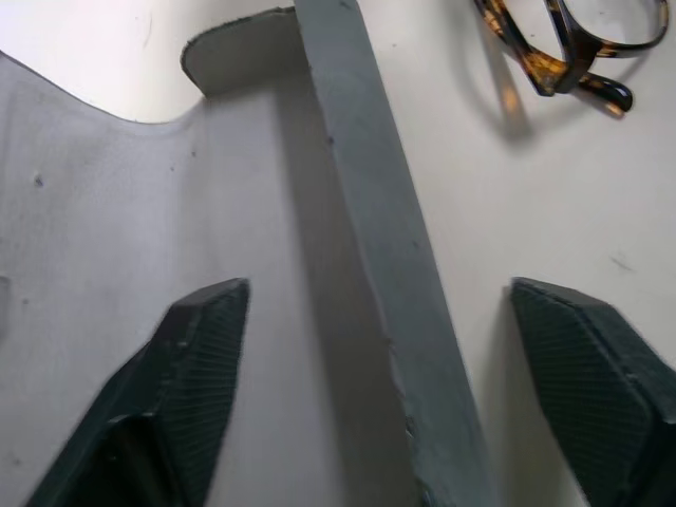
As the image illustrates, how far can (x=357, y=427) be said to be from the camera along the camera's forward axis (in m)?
0.09

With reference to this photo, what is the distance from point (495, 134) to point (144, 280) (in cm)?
10.7

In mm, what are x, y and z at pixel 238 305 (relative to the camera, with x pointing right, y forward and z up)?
(-24, 99, -12)

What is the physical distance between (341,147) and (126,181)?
0.08 meters

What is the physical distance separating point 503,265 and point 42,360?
0.393 feet

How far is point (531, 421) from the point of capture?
88 mm

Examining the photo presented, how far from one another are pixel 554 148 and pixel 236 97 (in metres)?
0.10

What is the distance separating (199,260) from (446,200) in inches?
2.79

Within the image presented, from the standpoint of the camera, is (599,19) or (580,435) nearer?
(580,435)

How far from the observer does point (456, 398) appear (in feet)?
0.24

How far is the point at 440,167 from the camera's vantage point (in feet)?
0.38

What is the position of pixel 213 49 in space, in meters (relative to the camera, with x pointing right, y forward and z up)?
(-0.036, 0.121, 0.060)

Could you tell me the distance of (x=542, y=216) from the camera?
0.345ft

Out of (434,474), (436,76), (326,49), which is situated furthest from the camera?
(436,76)

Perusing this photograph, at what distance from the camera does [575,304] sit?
75 millimetres

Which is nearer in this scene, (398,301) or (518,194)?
(398,301)

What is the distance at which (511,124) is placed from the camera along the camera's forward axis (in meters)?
0.12

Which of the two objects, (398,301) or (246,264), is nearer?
(398,301)

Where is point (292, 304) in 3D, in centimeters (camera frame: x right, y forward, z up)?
(-1.1, 10.4, -1.2)

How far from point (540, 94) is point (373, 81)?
5.4 cm

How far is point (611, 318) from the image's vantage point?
2.84 inches

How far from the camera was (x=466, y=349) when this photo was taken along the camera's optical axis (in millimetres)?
97

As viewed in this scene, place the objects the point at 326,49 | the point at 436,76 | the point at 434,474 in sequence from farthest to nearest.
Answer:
the point at 436,76 > the point at 326,49 > the point at 434,474
